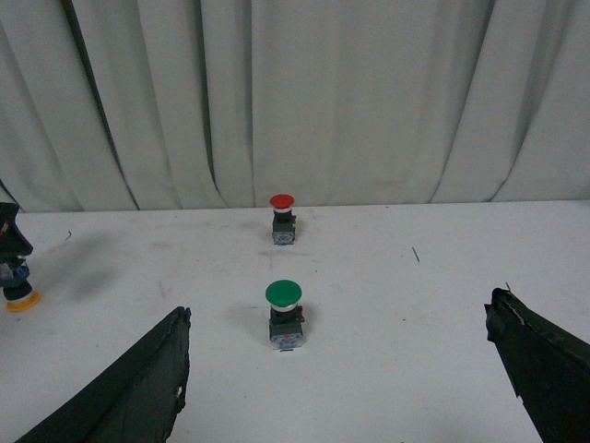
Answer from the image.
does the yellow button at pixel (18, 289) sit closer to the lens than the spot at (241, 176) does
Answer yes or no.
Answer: Yes
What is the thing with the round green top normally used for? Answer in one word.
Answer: Pressing
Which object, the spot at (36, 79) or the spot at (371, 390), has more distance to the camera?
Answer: The spot at (36, 79)
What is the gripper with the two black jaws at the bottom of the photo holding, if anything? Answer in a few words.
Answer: Nothing, its jaws are empty.
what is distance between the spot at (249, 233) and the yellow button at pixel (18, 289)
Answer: 32.7 cm
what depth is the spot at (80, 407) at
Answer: 6.5 cm
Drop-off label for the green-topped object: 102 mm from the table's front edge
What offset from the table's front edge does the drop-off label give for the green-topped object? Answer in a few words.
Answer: 102 mm
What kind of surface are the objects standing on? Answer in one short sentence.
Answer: They are standing on a flat white tabletop.
